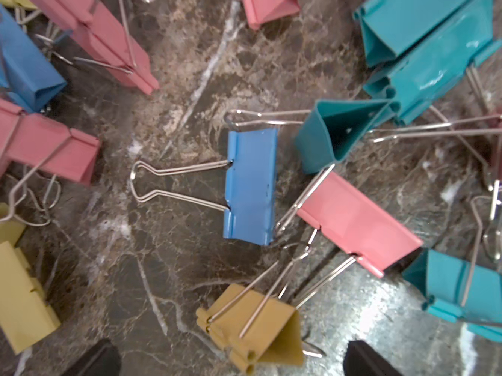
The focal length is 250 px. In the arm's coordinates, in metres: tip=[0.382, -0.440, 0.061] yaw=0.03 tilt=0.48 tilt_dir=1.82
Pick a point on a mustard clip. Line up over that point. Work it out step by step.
Mustard clip: pixel (253, 324)
Where the gripper would land: (236, 329)
Gap right in the image ≈ 0.008 m
Gap up in the image ≈ 0.002 m
Image right, in the arm's axes = (cos(yaw), sin(yaw)) = (cos(0.03), sin(0.03)) = (1.000, 0.030)
Image up, in the arm's axes = (-sin(yaw), cos(yaw)) = (-0.030, 1.000)
Move = gap right × image right + gap up × image up = 0.008 × (1.000, 0.030) + 0.002 × (-0.030, 1.000) = (0.008, 0.002) m
Goal = tip + move = (0.382, -0.440) + (0.008, 0.002) = (0.390, -0.438) m
Length of the move = √(0.008² + 0.002²) = 0.008 m
Lined up to begin with (within 0.02 m)? 0.008 < 0.02, so yes
